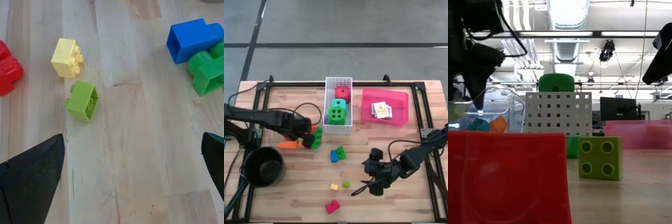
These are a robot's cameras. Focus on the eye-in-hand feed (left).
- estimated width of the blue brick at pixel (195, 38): 4 cm
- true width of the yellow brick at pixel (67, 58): 4 cm
